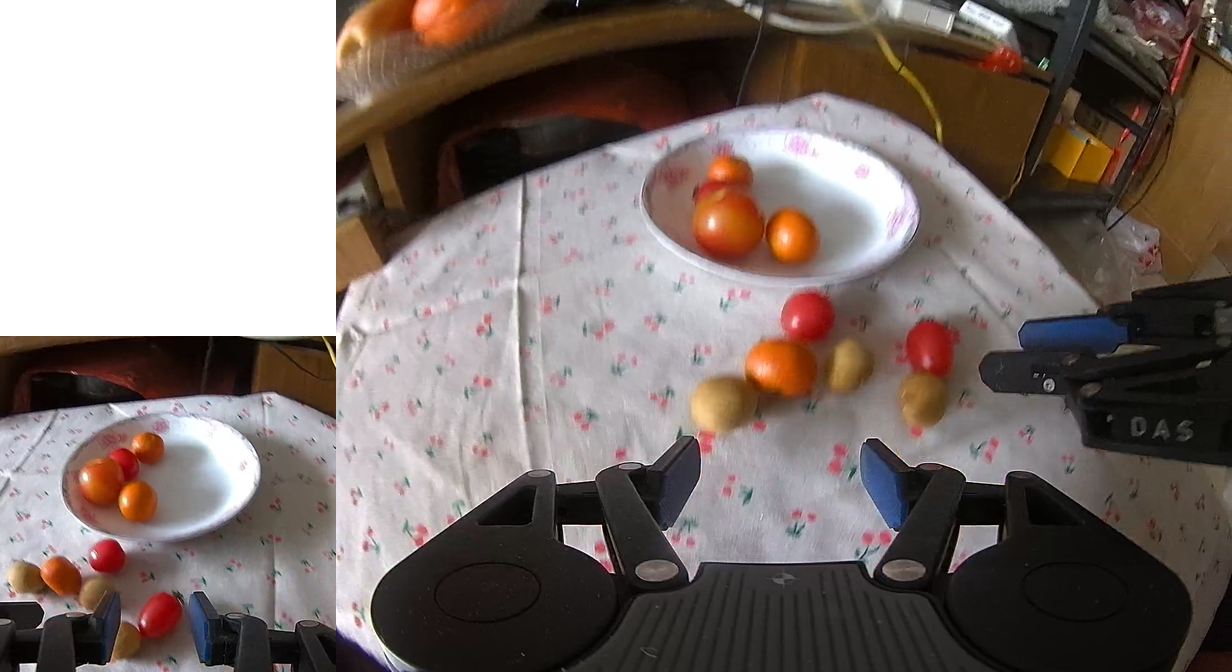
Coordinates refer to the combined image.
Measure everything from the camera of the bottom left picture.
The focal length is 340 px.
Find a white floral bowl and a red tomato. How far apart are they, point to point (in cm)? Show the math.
White floral bowl: at (210, 460), depth ≈ 33.1 cm
Red tomato: at (160, 615), depth ≈ 21.4 cm
Offset in the image plane ≈ 13.2 cm
Depth offset = 33.1 - 21.4 = 11.7 cm
Distance = √(offset in the image plane² + depth offset²) = √(13.2² + 11.7²) = 17.6 cm
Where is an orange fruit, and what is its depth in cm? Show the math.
Location: (60, 576)
Edge pixels: (44, 562), (79, 591)
Size in the image = √((79 - 44)² + (591 - 562)²) = 45 px
Real size ≈ 3.4 cm
Depth = focal length · real size / size in the image = 340 · 3.4 / 45 = 25.7 cm
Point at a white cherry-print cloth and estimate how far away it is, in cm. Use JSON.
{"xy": [310, 546], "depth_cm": 25.9}
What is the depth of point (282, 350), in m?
0.33
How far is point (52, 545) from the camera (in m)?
0.29
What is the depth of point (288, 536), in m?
0.27
